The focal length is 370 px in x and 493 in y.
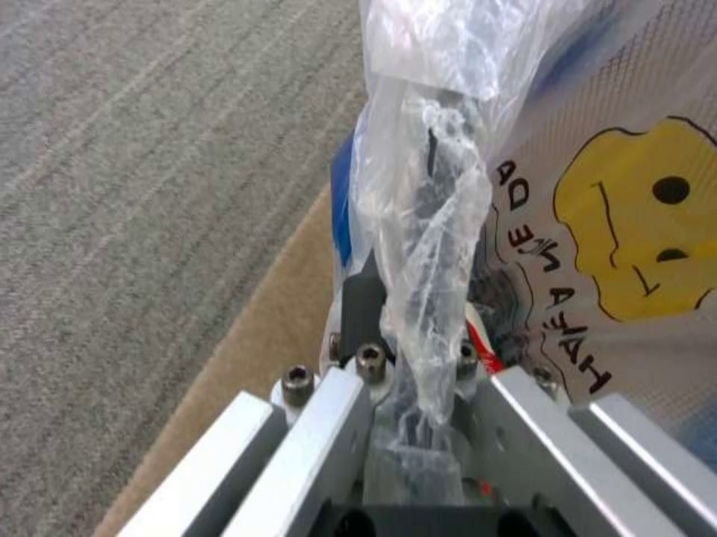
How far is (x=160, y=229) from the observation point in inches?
15.89

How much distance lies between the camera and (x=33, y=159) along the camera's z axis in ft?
1.31

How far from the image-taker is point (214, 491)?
6.6 centimetres

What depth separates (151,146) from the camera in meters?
0.44

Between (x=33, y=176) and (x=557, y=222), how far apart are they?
1.685ft

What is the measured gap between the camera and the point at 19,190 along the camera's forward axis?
1.264 feet

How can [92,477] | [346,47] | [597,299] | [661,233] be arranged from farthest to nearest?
1. [346,47]
2. [92,477]
3. [597,299]
4. [661,233]

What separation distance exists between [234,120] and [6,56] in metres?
0.28

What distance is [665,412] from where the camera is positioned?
19.7 centimetres

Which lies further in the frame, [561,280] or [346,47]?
[346,47]

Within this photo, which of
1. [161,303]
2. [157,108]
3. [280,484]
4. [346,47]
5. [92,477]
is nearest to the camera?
[280,484]

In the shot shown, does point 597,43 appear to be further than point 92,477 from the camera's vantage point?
No

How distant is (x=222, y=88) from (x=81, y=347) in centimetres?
29.1

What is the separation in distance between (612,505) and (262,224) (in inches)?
16.07

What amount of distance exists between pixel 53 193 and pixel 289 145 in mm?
265

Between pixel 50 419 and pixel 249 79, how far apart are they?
0.37m

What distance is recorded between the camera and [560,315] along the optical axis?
9.45 inches

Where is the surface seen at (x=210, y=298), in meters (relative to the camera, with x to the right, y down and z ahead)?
(-0.160, 0.022, 0.389)

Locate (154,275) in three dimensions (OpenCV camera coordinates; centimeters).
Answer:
(-21.9, 0.4, 38.6)

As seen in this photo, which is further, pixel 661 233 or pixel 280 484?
pixel 661 233

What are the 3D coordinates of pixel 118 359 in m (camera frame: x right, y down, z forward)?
(-0.236, 0.065, 0.352)

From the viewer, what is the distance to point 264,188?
448mm

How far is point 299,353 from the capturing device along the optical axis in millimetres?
373
